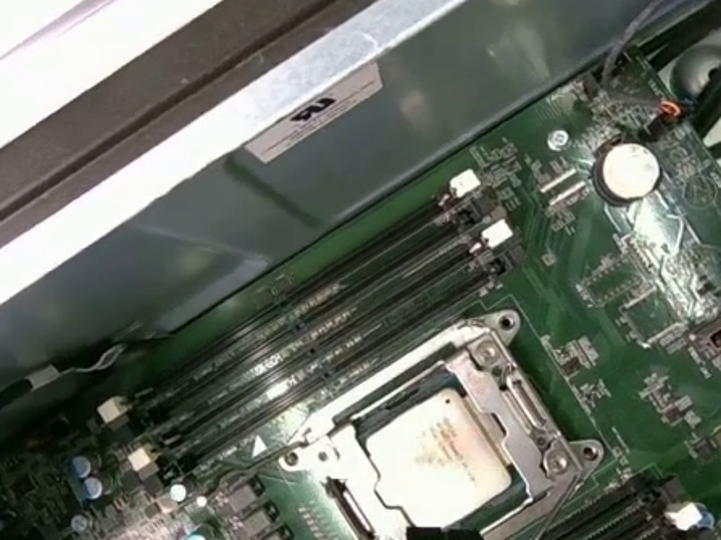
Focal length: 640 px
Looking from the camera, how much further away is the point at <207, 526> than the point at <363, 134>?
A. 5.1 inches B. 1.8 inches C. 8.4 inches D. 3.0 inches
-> D. 3.0 inches
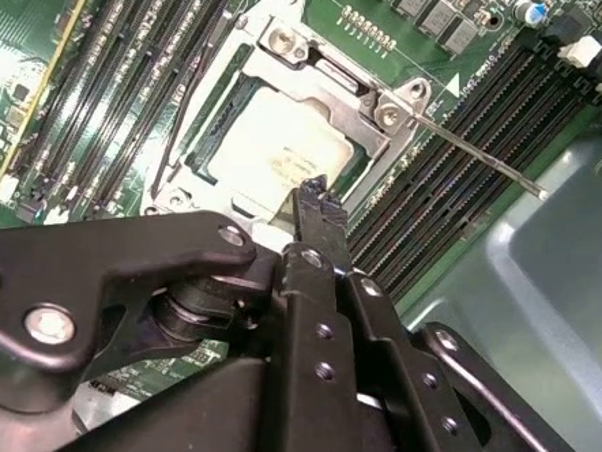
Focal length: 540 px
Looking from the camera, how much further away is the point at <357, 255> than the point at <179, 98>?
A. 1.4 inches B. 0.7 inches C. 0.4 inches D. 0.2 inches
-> A. 1.4 inches
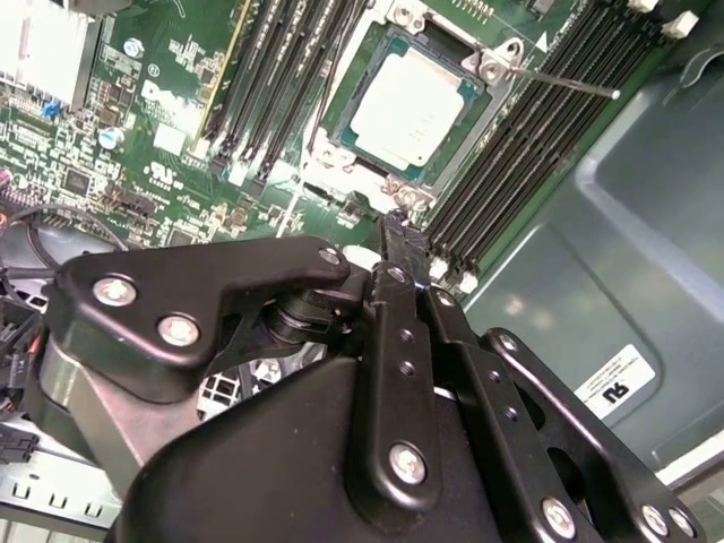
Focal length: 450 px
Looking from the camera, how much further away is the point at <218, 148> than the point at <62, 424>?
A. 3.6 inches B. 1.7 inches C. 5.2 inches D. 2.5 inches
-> C. 5.2 inches
